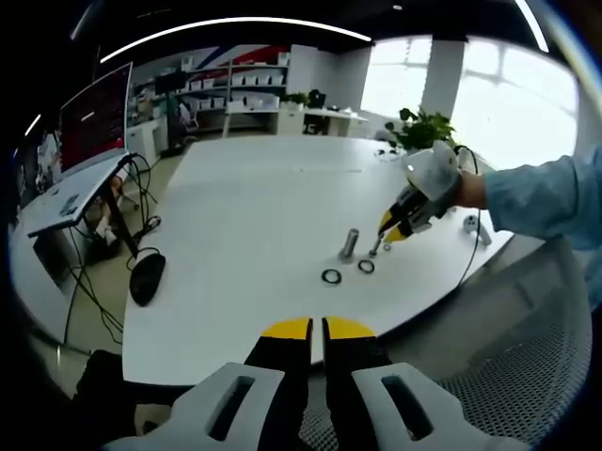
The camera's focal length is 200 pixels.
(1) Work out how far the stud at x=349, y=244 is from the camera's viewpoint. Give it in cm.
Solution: 35.8
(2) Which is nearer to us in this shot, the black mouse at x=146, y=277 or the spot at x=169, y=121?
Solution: black mouse at x=146, y=277
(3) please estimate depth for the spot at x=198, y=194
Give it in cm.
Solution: 51.5
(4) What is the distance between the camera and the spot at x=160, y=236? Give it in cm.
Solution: 36.6
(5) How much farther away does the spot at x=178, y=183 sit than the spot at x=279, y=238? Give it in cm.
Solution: 14.7
